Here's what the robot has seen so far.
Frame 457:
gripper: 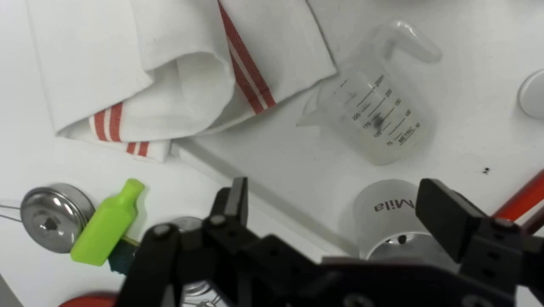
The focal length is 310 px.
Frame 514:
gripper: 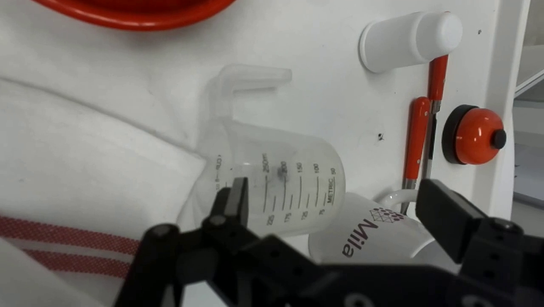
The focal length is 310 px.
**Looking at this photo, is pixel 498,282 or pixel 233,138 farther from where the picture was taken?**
pixel 233,138

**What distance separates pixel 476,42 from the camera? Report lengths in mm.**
356 mm

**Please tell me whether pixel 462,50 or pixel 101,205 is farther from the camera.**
pixel 462,50

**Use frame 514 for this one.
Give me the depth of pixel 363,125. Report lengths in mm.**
297 mm

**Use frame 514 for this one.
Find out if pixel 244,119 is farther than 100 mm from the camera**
yep

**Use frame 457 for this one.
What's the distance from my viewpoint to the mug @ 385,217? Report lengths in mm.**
280 mm

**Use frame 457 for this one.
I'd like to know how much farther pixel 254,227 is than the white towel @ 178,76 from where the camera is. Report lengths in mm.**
91 mm

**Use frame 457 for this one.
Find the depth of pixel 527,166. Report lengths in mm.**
312 mm

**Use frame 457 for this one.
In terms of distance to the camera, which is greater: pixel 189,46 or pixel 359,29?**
pixel 359,29

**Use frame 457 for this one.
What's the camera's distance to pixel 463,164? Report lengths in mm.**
321 mm

